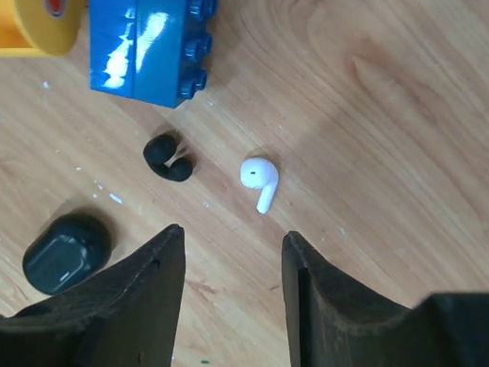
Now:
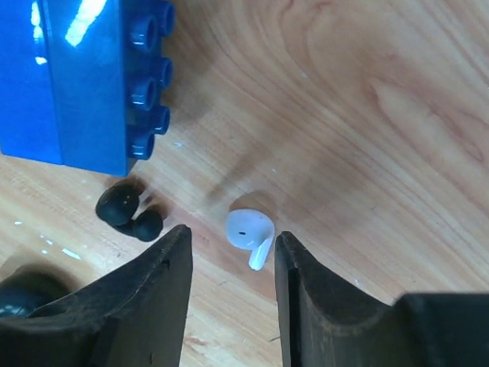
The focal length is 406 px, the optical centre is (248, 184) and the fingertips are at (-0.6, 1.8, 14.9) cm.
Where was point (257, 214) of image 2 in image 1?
[265, 162]
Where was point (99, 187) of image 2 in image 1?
[146, 138]
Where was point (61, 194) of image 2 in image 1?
[117, 144]
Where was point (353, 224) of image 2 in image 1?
[339, 175]
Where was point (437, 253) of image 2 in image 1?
[406, 204]
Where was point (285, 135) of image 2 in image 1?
[289, 97]
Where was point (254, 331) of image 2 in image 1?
[257, 279]
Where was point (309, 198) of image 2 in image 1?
[306, 152]
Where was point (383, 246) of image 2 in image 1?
[363, 197]
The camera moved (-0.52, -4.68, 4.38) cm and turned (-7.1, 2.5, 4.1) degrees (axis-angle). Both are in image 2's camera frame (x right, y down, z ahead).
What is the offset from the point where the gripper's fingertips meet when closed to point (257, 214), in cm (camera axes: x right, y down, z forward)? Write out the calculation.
Match in image 1: (265, 162)
Lens distortion: small
Without the rotation = (265, 162) rotated by (7.1, -2.5, -4.1) degrees = (244, 110)
Disparity in y = 110 - 214 = -104 px
Pixels from centre = 110 - 184 = -74 px
Depth = (focal length * move down - pixels from centre * move ahead) / disparity = (406 * (-4.68) - (-74) * 4.38) / (-104) = (-1900.08 - (-324.12)) / (-104) = -1575.96 / (-104) = 15.2 cm
Right of the camera = (x - centre x) * depth / focal length = (257 - 248) * 15.2 / 406 = 0.3 cm
Down from the camera = (y - centre y) * depth / focal length = (214 - 184) * 15.2 / 406 = 1.1 cm
Offset = (right, down, depth) - fingertips = (0.3, 1.1, 15.2) - (-0.6, 1.8, 14.9) = (0.9, -0.7, 0.3) cm
Between the fingers? maybe
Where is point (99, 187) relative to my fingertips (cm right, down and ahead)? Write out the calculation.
Match in image 1: (146, 138)
Lens distortion: small
Without the rotation = (146, 138) rotated by (7.1, -2.5, -4.1) degrees = (120, 94)
Disparity in y = 94 - 187 = -93 px
Pixels from centre = 94 - 184 = -90 px
Depth = (focal length * move down - pixels from centre * move ahead) / disparity = (406 * (-4.68) - (-90) * 4.38) / (-93) = (-1900.08 - (-394.2)) / (-93) = -1505.88 / (-93) = 16.2 cm
Right of the camera = (x - centre x) * depth / focal length = (99 - 248) * 16.2 / 406 = -5.9 cm
Down from the camera = (y - centre y) * depth / focal length = (187 - 184) * 16.2 / 406 = 0.1 cm
Offset = (right, down, depth) - fingertips = (-5.9, 0.1, 16.2) - (-0.6, 1.8, 14.9) = (-5.3, -1.7, 1.3) cm
Between the fingers? no
